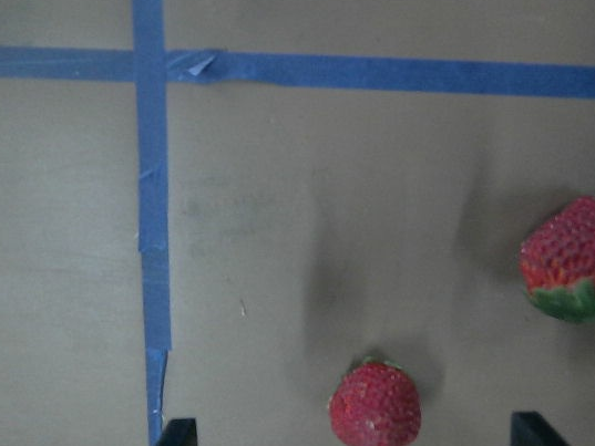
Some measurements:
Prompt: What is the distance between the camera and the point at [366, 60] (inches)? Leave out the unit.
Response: 6.4

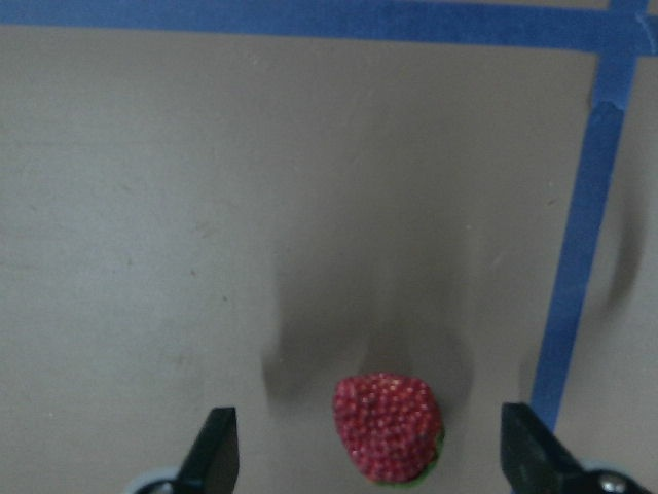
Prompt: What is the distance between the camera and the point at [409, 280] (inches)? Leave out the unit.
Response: 5.8

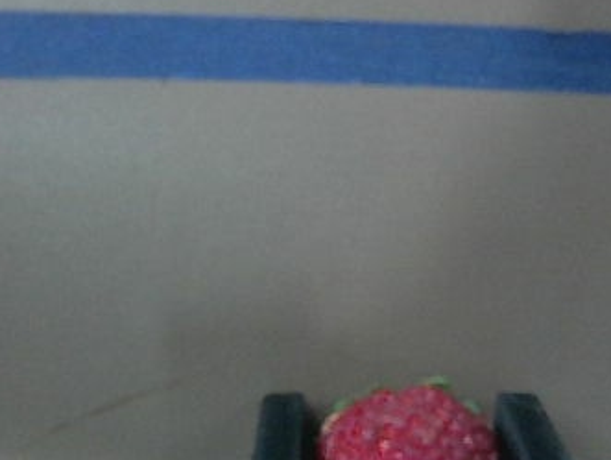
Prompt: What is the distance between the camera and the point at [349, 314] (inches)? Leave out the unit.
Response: 5.8

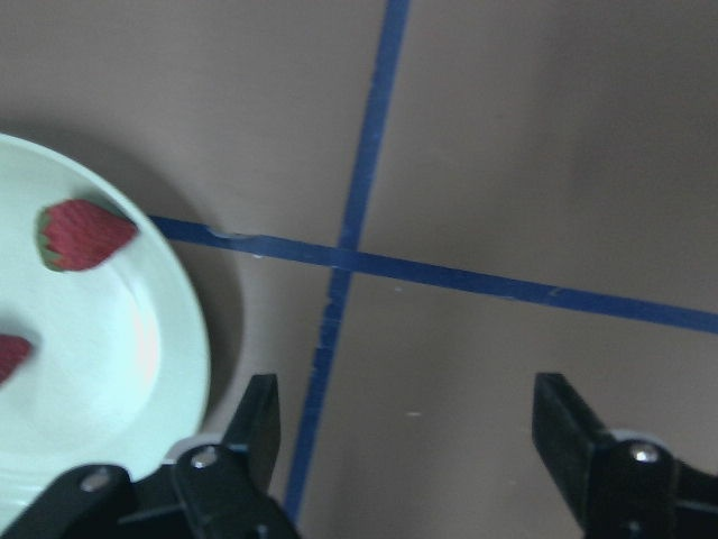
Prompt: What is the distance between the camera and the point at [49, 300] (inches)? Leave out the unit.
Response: 9.5

